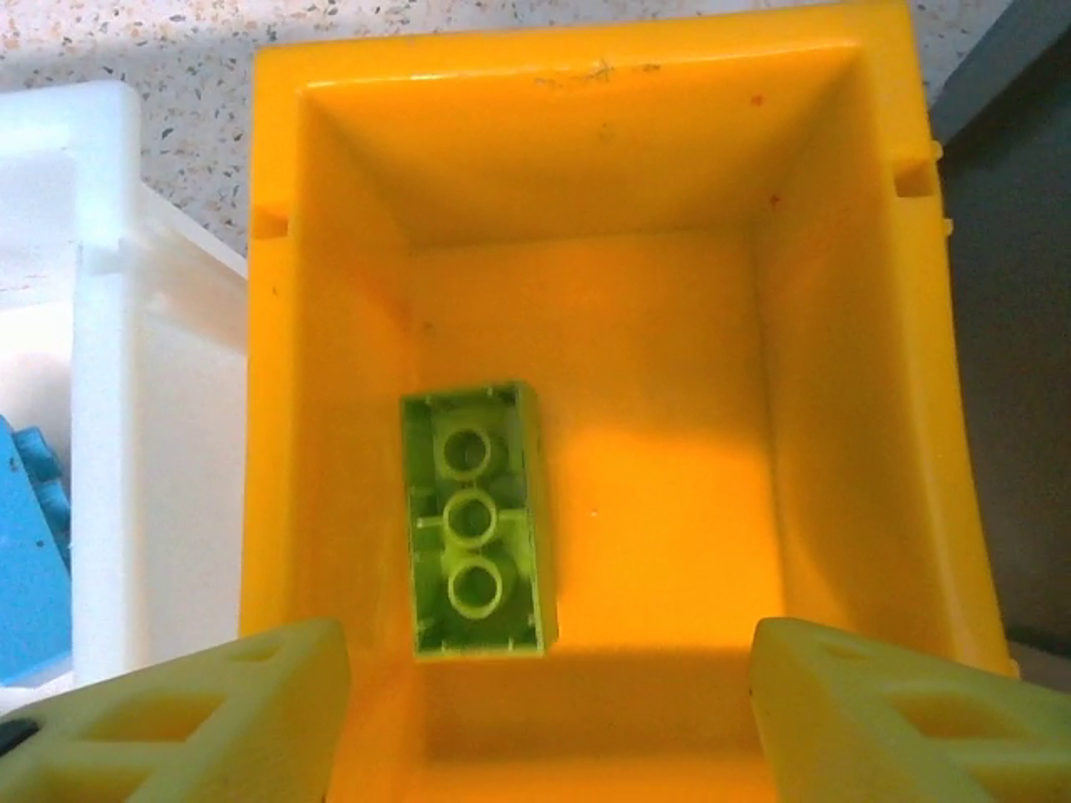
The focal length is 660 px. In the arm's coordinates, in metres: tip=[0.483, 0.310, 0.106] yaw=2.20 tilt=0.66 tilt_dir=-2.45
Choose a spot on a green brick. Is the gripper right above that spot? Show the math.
Green brick: at (476, 519)
Where the gripper would land: (559, 605)
Offset right in the image ≈ -0.020 m
Offset up in the image ≈ 0.021 m
Image right, in the arm's axes = (cos(yaw), sin(yaw)) = (cos(2.20), sin(2.20)) = (-0.589, 0.808)
Image up, in the arm's axes = (-sin(yaw), cos(yaw)) = (-0.808, -0.589)
Move = offset right × image right + offset up × image up = -0.020 × (-0.589, 0.808) + 0.021 × (-0.808, -0.589) = (-0.005, -0.029) m
Target = tip + move = (0.483, 0.310) + (-0.005, -0.029) = (0.478, 0.281) m
Distance to move = √((-0.005)² + (-0.029)²) = 0.029 m
Lined up (within 0.02 m)? 0.029 ≥ 0.02, so no
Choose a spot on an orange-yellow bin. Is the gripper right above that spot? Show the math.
Orange-yellow bin: at (584, 61)
Where the gripper would land: (559, 605)
Offset right in the image ≈ 0.007 m
Offset up in the image ≈ 0.099 m
Image right, in the arm's axes = (cos(yaw), sin(yaw)) = (cos(2.20), sin(2.20)) = (-0.589, 0.808)
Image up, in the arm's axes = (-sin(yaw), cos(yaw)) = (-0.808, -0.589)
Move = offset right × image right + offset up × image up = 0.007 × (-0.589, 0.808) + 0.099 × (-0.808, -0.589) = (-0.084, -0.053) m
Target = tip + move = (0.483, 0.310) + (-0.084, -0.053) = (0.399, 0.257) m
Distance to move = √((-0.084)² + (-0.053)²) = 0.099 m
Lined up (within 0.02 m)? 0.099 ≥ 0.02, so no
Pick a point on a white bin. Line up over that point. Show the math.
White bin: at (101, 203)
Where the gripper would land: (559, 605)
Offset right in the image ≈ -0.080 m
Offset up in the image ≈ 0.075 m
Image right, in the arm's axes = (cos(yaw), sin(yaw)) = (cos(2.20), sin(2.20)) = (-0.589, 0.808)
Image up, in the arm's axes = (-sin(yaw), cos(yaw)) = (-0.808, -0.589)
Move = offset right × image right + offset up × image up = -0.080 × (-0.589, 0.808) + 0.075 × (-0.808, -0.589) = (-0.013, -0.109) m
Target = tip + move = (0.483, 0.310) + (-0.013, -0.109) = (0.470, 0.201) m
Distance to move = √((-0.013)² + (-0.109)²) = 0.110 m
Lined up already (within 0.02 m)? 0.110 ≥ 0.02, so no
